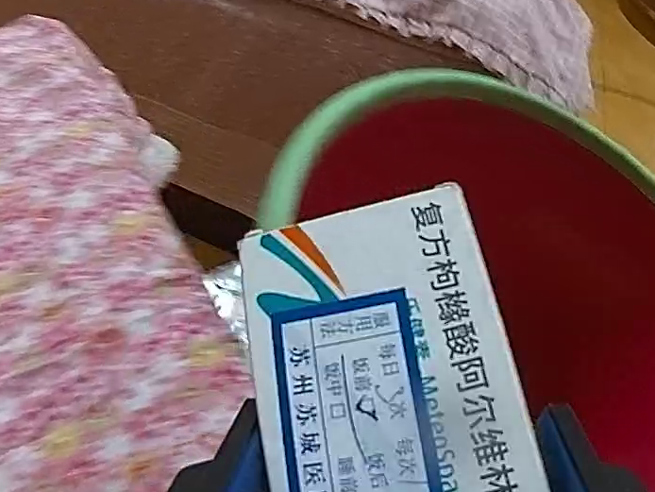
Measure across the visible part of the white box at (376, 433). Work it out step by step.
Actual size ≈ 4.8 cm
Endpoints: (266, 461), (523, 397)
Size in pixels = √((523 − 266)² + (461 − 397)²) = 265 px
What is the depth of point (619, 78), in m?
1.774
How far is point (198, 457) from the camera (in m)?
0.168
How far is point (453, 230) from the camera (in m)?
0.115
